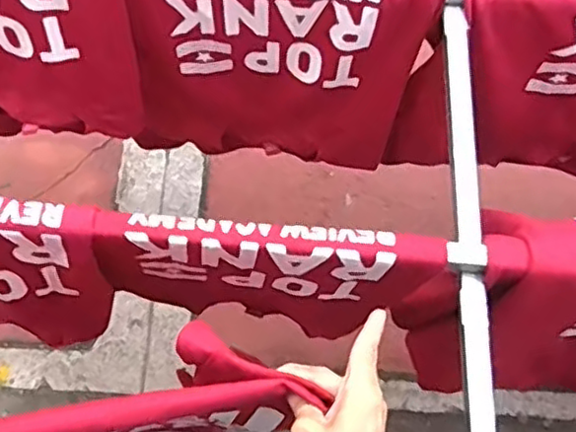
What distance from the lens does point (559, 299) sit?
65.3cm

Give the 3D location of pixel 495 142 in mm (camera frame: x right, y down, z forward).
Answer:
(292, -104, 960)

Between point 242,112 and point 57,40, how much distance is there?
0.271 metres

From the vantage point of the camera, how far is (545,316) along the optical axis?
690 millimetres

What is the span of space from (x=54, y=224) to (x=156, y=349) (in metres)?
0.701

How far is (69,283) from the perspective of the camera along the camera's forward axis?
65.3 cm

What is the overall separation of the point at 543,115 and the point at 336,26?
0.335 metres

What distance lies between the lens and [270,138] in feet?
3.232

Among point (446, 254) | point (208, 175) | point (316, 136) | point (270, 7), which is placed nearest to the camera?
point (446, 254)

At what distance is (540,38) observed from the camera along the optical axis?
0.765 meters

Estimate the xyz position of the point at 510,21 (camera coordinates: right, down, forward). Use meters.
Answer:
(0.238, -0.209, 0.734)

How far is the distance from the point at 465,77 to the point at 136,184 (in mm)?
831

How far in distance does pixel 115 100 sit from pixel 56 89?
0.077 m

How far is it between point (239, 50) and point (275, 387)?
18.37 inches

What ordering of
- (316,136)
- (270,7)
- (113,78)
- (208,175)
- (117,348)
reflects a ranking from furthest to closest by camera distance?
(208,175) > (117,348) > (316,136) > (113,78) > (270,7)

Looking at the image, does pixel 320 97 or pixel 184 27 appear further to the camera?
pixel 320 97

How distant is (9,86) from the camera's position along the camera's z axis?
857mm

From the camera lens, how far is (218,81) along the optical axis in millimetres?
875

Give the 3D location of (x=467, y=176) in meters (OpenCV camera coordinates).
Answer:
(0.171, -0.038, 0.649)

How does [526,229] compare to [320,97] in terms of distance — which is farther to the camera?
[320,97]

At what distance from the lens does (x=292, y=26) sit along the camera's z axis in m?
0.764

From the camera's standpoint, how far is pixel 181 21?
0.760 m

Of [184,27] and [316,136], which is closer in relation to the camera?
[184,27]
